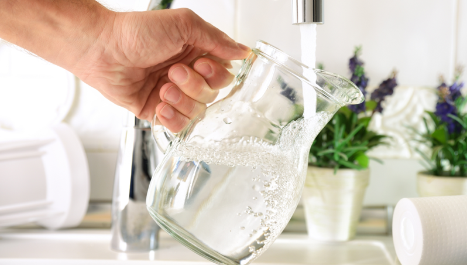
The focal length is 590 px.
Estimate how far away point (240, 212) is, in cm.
56.8
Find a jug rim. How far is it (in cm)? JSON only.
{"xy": [293, 62], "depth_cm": 57.5}
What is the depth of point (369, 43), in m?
0.94
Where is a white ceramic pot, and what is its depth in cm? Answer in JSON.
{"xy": [333, 202], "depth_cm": 85.4}
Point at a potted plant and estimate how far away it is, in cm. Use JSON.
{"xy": [342, 162], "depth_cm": 85.1}
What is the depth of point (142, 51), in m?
0.67
